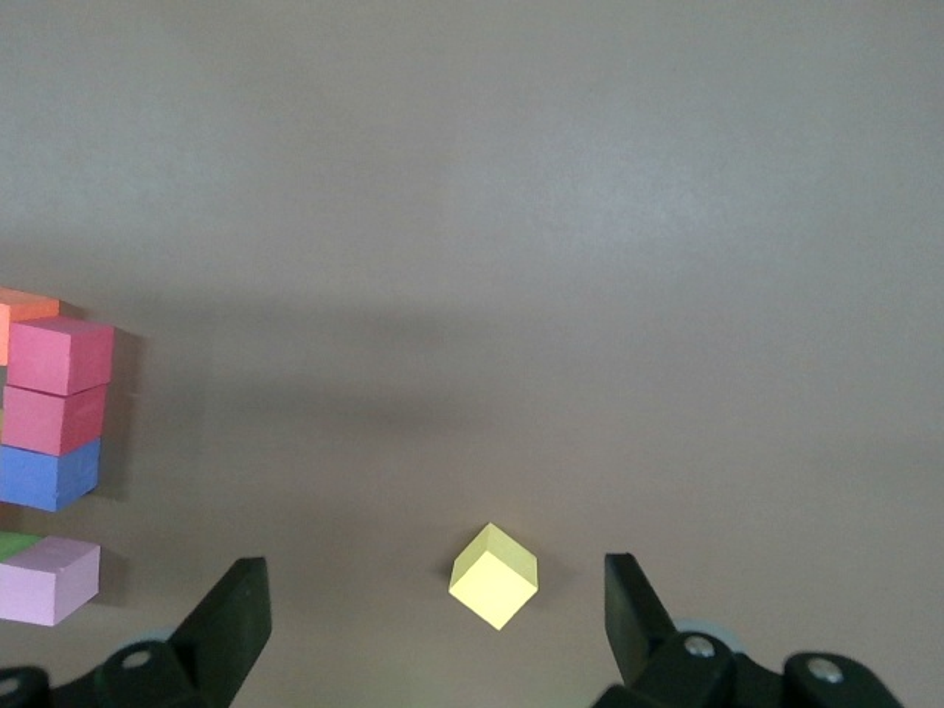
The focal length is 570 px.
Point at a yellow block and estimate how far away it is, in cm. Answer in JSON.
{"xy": [493, 581], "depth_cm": 54.2}
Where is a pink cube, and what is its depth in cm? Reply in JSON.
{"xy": [50, 578], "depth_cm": 56.8}
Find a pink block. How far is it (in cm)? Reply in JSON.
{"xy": [61, 354], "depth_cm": 52.5}
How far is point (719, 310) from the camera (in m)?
0.535
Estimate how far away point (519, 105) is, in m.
0.514
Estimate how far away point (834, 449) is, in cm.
55.1
